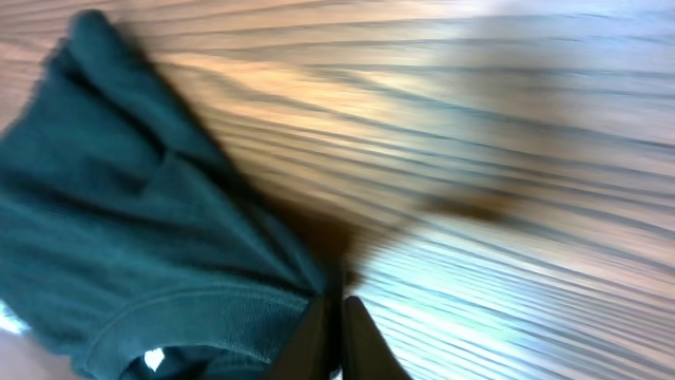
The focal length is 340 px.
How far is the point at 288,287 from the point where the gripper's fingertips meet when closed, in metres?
0.04

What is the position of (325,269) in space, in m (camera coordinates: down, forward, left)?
(0.032, 0.137, 0.004)

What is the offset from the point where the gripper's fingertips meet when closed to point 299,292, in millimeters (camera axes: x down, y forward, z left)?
(3, 29, 13)

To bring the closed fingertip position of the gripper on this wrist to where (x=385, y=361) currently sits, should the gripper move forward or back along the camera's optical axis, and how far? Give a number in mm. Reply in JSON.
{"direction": "back", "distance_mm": 36}

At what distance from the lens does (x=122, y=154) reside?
15.8 centimetres

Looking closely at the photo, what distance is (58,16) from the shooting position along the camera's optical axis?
0.601 ft

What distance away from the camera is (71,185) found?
0.17m

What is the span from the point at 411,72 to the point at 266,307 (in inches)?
3.72

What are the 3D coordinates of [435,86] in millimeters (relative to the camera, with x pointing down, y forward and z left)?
(-33, 109, -32)

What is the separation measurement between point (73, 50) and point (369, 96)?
0.15 meters

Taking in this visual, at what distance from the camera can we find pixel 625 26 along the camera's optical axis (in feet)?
0.28

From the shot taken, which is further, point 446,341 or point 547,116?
point 446,341

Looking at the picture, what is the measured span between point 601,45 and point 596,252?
58mm

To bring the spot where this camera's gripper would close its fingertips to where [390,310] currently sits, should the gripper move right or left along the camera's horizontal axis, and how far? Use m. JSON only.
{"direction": "right", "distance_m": 0.022}

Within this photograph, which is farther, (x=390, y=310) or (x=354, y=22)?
(x=390, y=310)

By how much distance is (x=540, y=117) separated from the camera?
0.10 metres

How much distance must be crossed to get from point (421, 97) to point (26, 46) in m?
0.24

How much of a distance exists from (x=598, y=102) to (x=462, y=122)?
35 millimetres

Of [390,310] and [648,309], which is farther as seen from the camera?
[390,310]

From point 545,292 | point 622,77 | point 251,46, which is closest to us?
point 622,77

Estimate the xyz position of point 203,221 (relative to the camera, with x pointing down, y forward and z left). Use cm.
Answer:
(1.4, 14.4, 5.5)

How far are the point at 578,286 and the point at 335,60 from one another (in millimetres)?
107

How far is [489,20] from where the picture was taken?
3.86 inches

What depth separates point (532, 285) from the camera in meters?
0.11

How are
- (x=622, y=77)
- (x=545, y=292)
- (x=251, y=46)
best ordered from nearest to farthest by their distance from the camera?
(x=622, y=77), (x=545, y=292), (x=251, y=46)

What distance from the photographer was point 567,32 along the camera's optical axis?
0.09 meters

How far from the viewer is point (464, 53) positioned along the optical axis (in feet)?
0.34
